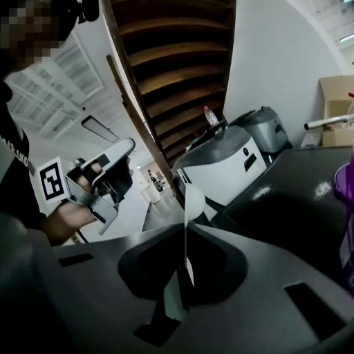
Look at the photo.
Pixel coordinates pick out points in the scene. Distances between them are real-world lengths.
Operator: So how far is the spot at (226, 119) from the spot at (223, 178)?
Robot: 160.1 centimeters
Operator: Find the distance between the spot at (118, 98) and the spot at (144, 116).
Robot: 80.4 centimeters
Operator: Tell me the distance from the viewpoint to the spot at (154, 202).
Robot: 405.3 centimeters
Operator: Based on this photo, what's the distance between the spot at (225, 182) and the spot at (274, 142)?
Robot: 74.7 centimeters
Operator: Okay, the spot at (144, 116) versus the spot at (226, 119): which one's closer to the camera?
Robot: The spot at (144, 116)
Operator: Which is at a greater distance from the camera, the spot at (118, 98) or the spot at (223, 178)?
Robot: The spot at (118, 98)
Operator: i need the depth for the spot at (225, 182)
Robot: 49.7 centimeters
